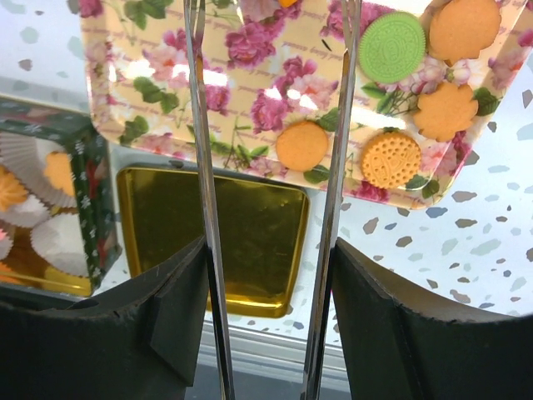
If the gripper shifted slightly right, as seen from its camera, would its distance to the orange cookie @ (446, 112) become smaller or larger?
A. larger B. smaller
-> B
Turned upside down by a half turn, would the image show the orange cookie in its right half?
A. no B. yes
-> A
